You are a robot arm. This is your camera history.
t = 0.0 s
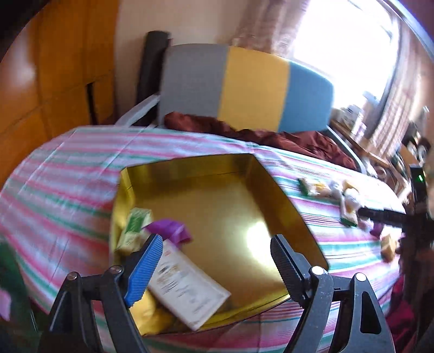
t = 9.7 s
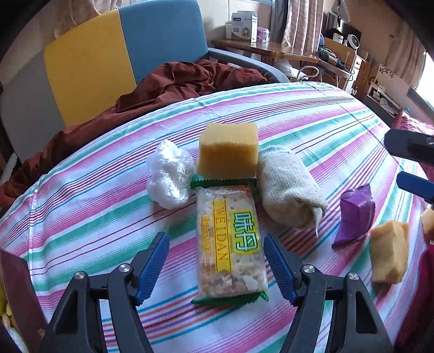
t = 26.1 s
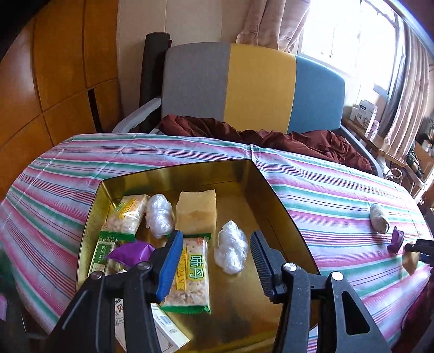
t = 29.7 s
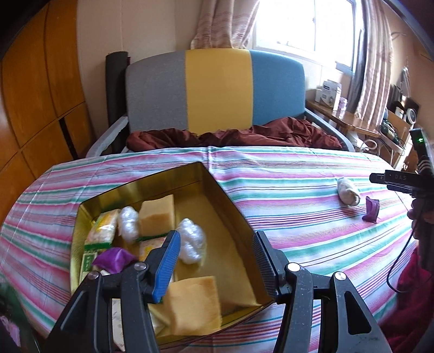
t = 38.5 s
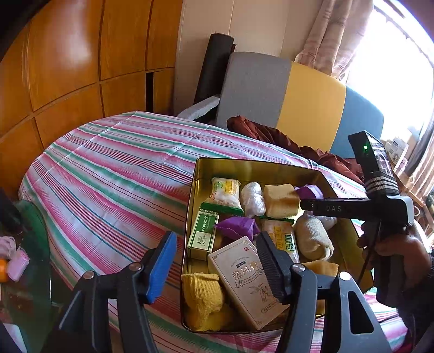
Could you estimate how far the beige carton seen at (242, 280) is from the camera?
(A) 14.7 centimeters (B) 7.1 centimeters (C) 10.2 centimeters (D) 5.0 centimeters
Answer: A
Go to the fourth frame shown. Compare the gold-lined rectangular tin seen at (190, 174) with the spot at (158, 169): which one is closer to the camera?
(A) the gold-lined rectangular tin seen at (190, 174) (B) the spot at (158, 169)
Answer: A
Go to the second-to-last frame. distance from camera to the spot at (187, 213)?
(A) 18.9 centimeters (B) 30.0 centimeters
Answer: B
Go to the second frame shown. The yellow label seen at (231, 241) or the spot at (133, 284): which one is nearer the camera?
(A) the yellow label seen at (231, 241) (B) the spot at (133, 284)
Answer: B
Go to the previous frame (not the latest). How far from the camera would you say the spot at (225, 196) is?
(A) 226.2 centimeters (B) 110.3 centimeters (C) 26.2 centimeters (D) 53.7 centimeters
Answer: C
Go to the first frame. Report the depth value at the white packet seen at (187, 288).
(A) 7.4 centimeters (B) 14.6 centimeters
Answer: B
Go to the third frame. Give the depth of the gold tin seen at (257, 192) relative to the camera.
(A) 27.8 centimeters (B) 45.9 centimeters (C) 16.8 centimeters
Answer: A
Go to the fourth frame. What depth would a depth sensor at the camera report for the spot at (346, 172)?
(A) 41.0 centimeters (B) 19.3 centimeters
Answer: A
